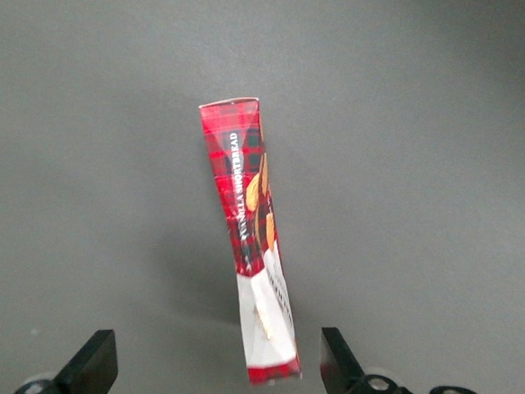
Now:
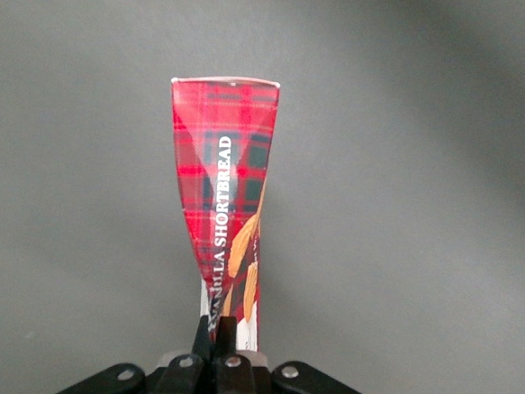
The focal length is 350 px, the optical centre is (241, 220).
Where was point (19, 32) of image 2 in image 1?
out of view
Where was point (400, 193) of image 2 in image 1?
[445, 136]
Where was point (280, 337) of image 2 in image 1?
[317, 316]
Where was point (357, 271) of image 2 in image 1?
[401, 232]
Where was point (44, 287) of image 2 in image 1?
[44, 277]
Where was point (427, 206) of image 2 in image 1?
[477, 149]
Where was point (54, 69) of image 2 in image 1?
[37, 24]
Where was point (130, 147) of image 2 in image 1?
[129, 107]
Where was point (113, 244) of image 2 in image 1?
[118, 222]
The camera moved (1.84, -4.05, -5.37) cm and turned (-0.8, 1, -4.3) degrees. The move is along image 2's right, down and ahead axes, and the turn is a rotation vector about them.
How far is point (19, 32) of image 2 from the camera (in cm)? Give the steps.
Match in image 1: out of view, so can't triangulate
Estimated depth ≈ 37.2 cm
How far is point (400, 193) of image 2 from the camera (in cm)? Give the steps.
Match in image 1: (445, 136)
Lens distortion: small
With the camera's turn undone = (445, 136) rotated by (0.8, -1, 4.3) degrees = (443, 147)
Disparity in y = 147 - 193 = -46 px
Pixels from centre = 147 - 220 = -73 px
Depth = (focal length · move down - pixels from centre · move ahead) / disparity = (350 · (-4.05) - (-73) · (-5.37)) / (-46) = (-1417.5 - 392.01) / (-46) = -1809.51 / (-46) = 39.3 cm
